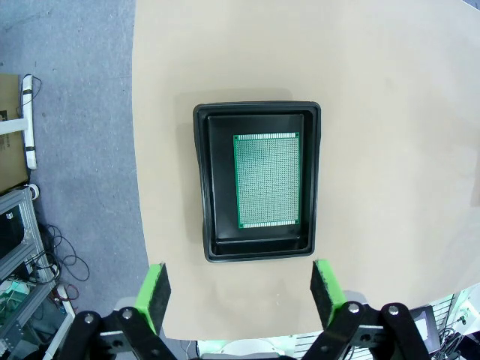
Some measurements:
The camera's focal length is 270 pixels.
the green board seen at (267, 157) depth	32.1cm
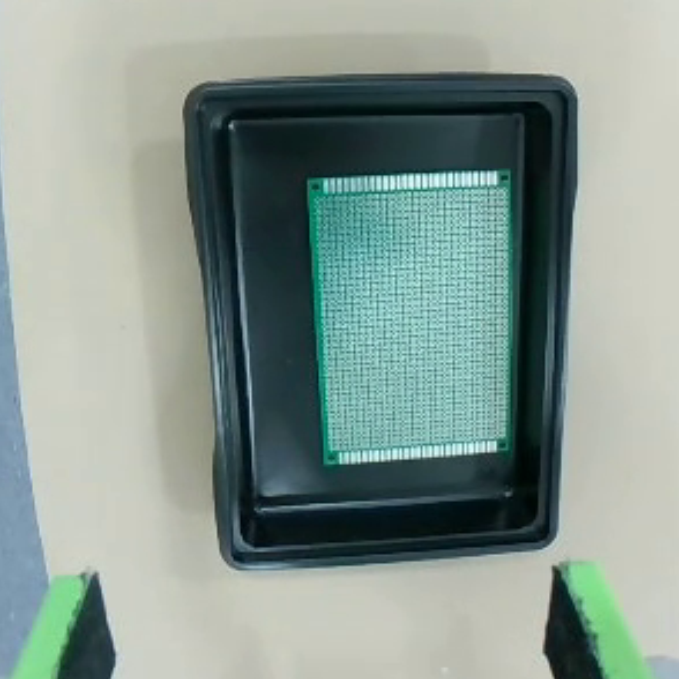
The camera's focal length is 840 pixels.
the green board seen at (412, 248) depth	32.1cm
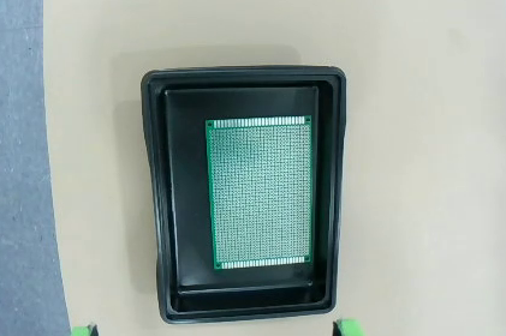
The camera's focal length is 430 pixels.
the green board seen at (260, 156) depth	32.1cm
